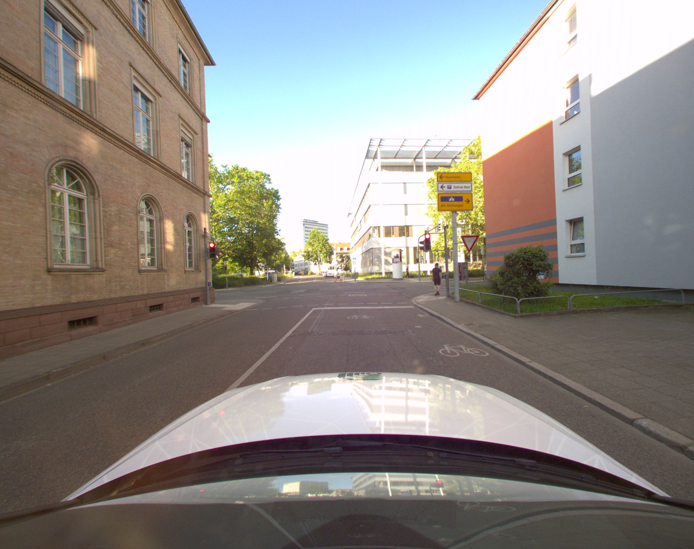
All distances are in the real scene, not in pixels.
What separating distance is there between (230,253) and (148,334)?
3275 centimetres

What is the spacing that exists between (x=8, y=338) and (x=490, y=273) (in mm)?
14231

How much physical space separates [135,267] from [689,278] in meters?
17.0

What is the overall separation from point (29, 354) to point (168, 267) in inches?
233

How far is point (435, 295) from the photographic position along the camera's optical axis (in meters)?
14.8

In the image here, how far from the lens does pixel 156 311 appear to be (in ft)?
34.6

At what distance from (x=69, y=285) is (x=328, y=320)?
22.1 feet

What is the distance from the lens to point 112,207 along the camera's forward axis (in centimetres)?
859

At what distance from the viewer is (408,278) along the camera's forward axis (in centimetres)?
3840

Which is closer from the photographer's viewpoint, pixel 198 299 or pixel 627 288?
pixel 627 288

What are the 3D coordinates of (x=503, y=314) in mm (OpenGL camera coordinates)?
(4720, -1176, -7938)

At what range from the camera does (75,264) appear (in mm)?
7526

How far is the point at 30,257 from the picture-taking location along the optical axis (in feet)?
20.5

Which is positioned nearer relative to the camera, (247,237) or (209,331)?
(209,331)

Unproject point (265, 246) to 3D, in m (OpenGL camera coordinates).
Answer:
(-13.11, 4.40, -44.10)

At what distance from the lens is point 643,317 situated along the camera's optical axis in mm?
6214

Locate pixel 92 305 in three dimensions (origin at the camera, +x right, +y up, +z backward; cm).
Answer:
(-693, -82, -766)

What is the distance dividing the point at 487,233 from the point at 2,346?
769 inches

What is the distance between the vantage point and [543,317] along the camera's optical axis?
721cm

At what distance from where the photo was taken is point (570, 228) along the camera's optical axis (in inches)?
433

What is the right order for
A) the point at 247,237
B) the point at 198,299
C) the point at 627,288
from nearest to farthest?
1. the point at 627,288
2. the point at 198,299
3. the point at 247,237

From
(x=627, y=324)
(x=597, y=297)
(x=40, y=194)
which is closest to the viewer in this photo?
(x=627, y=324)

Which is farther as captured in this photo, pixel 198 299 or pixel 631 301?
pixel 198 299
